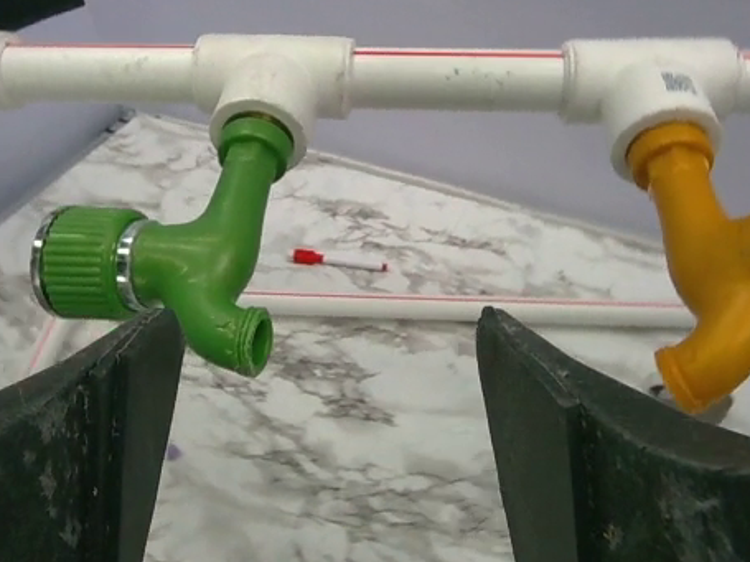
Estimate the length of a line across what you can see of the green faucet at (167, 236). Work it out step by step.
Actual span ≈ 6.7 cm
Endpoints: (43, 223), (259, 246)
Span in pixels = √((259 − 43)² + (246 − 223)²) = 217 px
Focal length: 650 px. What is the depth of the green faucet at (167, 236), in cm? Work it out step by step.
Depth = focal length × actual span / span in pixels = 650 × 6.7 / 217 = 20.1 cm
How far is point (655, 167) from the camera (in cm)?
22.1
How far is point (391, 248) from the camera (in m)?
0.739
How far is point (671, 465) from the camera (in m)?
0.060
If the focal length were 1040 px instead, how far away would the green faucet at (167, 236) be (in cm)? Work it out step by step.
Depth = focal length × actual span / span in pixels = 1040 × 6.7 / 217 = 32.1 cm
